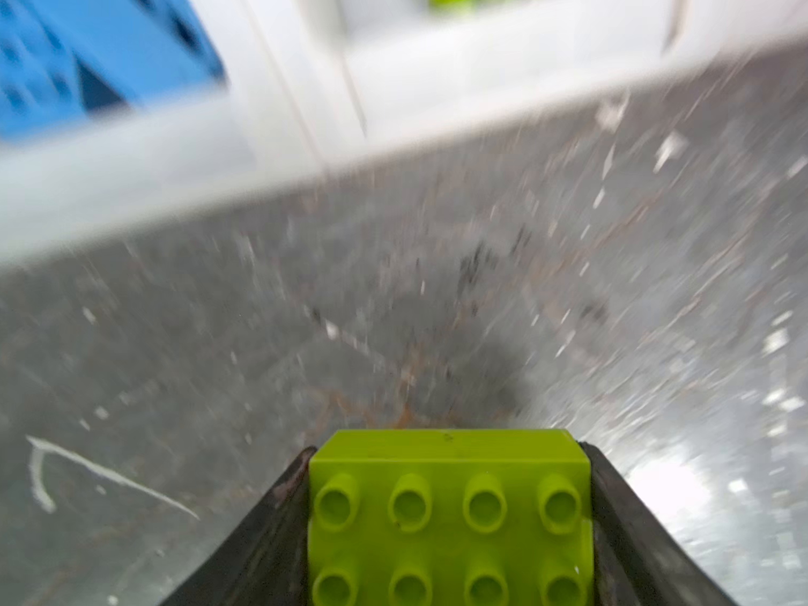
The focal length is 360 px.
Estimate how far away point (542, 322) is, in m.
0.129
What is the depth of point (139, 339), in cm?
13.4
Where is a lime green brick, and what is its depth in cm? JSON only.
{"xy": [451, 518], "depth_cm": 7.6}
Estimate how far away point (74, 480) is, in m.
0.130
